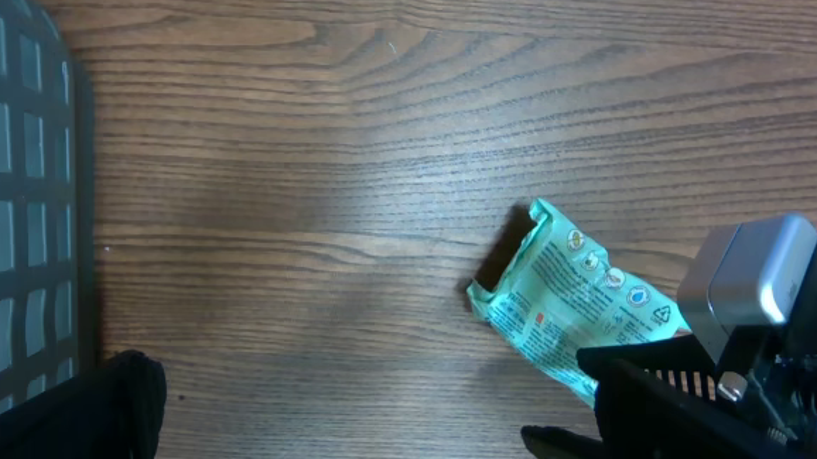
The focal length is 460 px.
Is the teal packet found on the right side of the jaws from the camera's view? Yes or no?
yes
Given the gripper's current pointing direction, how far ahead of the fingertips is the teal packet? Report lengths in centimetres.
13.4
